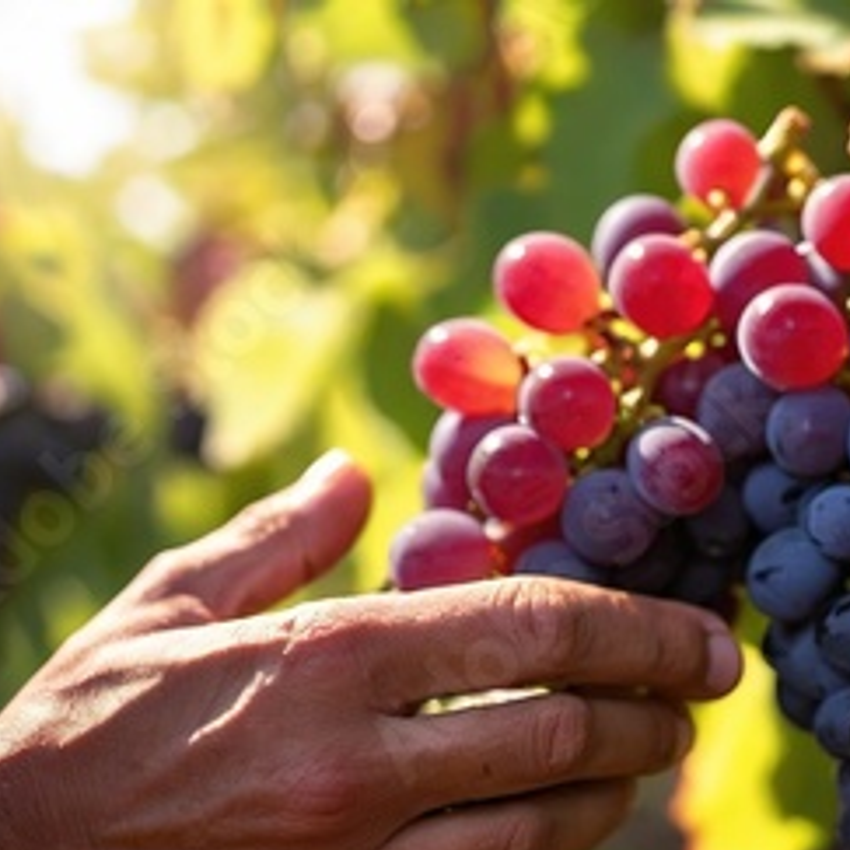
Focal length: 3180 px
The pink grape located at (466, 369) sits 65 cm from the camera.
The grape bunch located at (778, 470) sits 63 cm from the camera.
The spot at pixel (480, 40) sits 98 cm from the camera.
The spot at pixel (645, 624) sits 63 cm from the camera.
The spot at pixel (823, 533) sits 61 cm from the camera.
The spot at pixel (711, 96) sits 86 cm from the camera.
